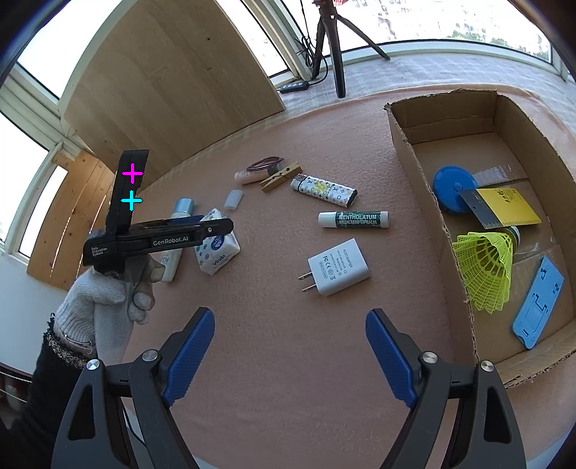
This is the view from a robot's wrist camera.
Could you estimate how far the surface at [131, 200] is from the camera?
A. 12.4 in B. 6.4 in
B

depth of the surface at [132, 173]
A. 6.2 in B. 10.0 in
A

